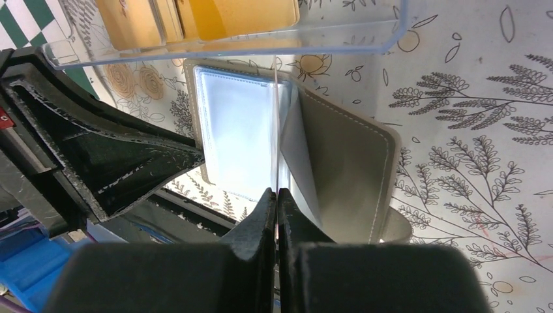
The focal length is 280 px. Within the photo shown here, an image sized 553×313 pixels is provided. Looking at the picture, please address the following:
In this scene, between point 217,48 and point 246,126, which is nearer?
point 217,48

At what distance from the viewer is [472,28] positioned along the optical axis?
0.11m

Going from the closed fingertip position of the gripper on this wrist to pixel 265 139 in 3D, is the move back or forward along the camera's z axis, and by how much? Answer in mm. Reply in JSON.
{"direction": "forward", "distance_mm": 37}

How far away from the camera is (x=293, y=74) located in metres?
0.16

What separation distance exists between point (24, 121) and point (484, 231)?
9.57 inches

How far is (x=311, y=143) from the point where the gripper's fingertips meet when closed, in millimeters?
41

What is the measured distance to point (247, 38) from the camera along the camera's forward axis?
0.537 feet

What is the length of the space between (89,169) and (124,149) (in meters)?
0.02

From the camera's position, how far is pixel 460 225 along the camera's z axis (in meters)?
0.15

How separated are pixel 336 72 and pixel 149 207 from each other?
0.28 m

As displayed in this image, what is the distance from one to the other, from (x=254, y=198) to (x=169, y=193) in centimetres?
12.5

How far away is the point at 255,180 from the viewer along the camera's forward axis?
21.2 centimetres

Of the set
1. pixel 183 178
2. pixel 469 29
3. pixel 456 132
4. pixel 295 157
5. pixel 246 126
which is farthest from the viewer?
pixel 183 178

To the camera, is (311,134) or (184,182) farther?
(184,182)

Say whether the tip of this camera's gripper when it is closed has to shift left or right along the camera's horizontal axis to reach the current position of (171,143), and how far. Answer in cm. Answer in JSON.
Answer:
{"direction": "left", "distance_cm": 7.6}

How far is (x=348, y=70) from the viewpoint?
145mm

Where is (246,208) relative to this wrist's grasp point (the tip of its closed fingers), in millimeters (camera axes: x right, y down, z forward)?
(-27, 24, 95)

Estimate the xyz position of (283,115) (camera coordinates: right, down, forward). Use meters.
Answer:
(0.003, -0.027, 0.169)

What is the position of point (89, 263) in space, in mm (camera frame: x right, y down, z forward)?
(-22, 12, 33)

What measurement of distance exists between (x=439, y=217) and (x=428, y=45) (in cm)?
9.4

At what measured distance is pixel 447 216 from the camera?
156 millimetres

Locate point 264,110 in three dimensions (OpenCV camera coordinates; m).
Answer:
(-0.009, -0.031, 0.177)

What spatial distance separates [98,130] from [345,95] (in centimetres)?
14.2

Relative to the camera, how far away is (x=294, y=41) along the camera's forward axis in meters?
0.15

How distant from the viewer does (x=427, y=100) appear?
0.437 feet

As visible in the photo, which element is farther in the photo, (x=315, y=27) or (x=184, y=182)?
(x=184, y=182)

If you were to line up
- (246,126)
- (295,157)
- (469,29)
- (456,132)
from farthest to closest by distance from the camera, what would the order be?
(246,126), (295,157), (456,132), (469,29)
